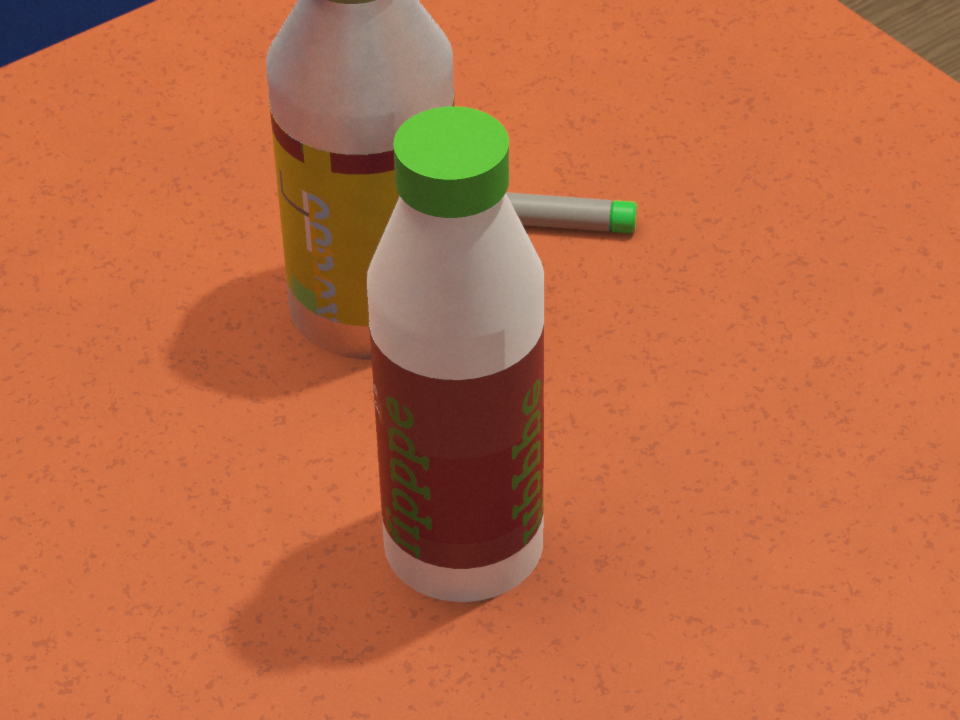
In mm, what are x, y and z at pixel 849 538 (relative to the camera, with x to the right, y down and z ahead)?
(112, 54, 744)

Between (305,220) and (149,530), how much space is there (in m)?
0.108

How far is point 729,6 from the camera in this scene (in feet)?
3.078

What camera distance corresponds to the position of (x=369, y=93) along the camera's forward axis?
0.731 m

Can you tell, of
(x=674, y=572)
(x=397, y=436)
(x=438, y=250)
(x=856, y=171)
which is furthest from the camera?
(x=856, y=171)

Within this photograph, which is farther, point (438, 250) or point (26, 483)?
point (26, 483)

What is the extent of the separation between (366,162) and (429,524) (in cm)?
11.5

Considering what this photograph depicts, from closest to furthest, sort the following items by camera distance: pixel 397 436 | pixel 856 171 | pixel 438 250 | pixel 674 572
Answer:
pixel 438 250
pixel 397 436
pixel 674 572
pixel 856 171

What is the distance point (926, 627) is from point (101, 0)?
1.983 ft

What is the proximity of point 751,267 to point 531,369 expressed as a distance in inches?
6.97

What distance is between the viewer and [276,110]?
750 millimetres

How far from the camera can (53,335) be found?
81.3cm

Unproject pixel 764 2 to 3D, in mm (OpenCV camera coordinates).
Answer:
(109, -137, 940)

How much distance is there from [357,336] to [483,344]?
0.478 feet

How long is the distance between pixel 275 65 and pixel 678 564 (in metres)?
0.194

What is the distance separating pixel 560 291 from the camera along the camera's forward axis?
2.706ft

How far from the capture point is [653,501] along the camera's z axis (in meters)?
0.756

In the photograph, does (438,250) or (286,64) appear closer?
(438,250)

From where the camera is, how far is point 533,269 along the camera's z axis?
66.2 cm

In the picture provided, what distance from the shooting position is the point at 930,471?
0.763 metres

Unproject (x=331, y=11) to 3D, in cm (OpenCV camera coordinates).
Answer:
(-4.4, -10.3, 72.5)

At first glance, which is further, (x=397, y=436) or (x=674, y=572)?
(x=674, y=572)

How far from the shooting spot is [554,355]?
31.60 inches
